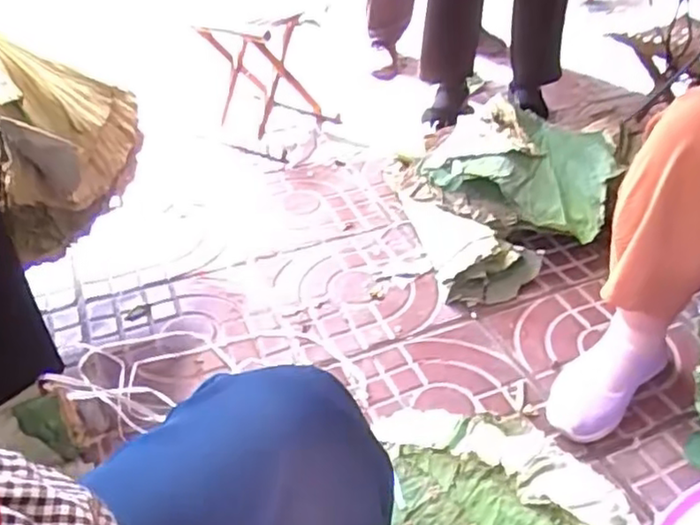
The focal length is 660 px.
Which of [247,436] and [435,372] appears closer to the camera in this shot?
[247,436]

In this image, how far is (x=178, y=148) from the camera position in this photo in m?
1.522

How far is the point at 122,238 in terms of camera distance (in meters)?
1.321

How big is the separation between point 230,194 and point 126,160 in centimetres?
39.2

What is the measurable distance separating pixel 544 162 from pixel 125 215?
2.768 ft

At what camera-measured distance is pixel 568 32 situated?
2.049m

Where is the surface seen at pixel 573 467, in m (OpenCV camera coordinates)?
(0.288, 0.264, 0.859)

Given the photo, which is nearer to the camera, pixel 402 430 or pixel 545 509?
pixel 545 509

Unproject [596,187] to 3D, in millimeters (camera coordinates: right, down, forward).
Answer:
(461, -140, 1242)

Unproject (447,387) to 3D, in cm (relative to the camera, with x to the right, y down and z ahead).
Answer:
(14.7, 18.8, 99.7)

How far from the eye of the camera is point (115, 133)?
3.446 feet

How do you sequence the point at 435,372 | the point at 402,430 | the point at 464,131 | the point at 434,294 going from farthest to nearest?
1. the point at 464,131
2. the point at 434,294
3. the point at 435,372
4. the point at 402,430

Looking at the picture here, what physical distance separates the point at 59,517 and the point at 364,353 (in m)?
0.828

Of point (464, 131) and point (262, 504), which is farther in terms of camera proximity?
point (464, 131)

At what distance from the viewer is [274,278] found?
1.207 m

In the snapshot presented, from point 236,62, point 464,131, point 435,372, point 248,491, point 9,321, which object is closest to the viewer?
point 248,491

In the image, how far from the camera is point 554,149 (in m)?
1.394

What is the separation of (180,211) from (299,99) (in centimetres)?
46.2

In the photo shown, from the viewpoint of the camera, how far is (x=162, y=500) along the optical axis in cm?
36.1

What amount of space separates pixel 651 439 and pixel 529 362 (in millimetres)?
204

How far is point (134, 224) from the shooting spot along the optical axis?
4.394ft

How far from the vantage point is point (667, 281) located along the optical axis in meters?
0.807

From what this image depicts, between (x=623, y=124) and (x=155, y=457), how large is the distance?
4.061 ft
